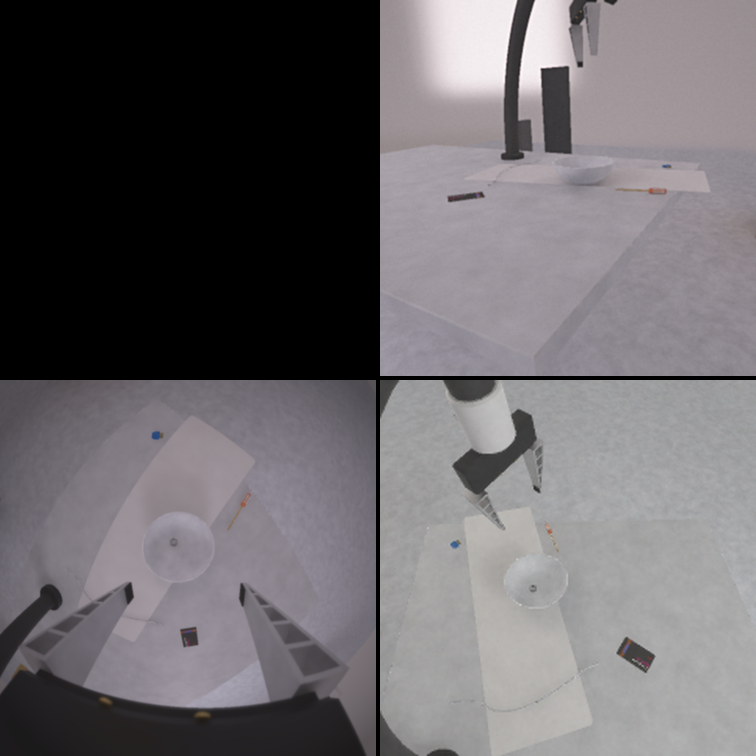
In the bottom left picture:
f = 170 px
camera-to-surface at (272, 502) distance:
43.6 inches
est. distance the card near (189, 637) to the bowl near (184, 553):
11.4 inches
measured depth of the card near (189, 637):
22.0 inches
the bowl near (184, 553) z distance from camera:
18.2 inches
